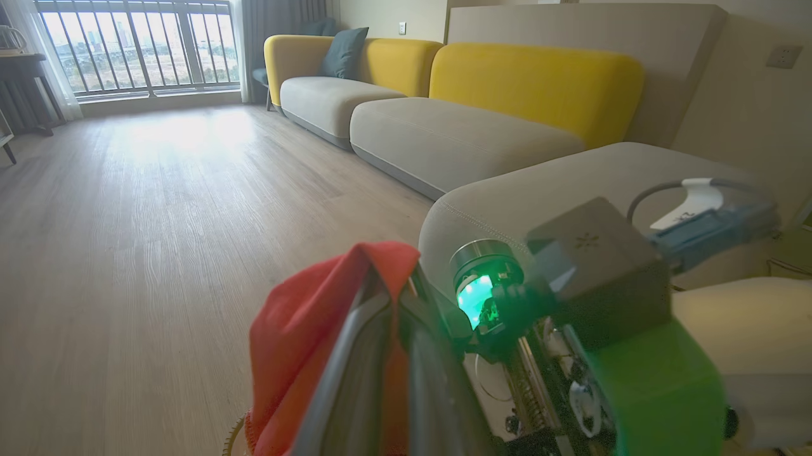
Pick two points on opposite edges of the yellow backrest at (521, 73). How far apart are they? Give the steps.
Real size: about 112.4 cm
Edges: (442, 48), (633, 110)
Apparent size = sqrt((633 - 442)^2 + (110 - 48)^2) = 201 px
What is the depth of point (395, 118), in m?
1.489
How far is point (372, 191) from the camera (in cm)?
154.2
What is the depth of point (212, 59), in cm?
326.6
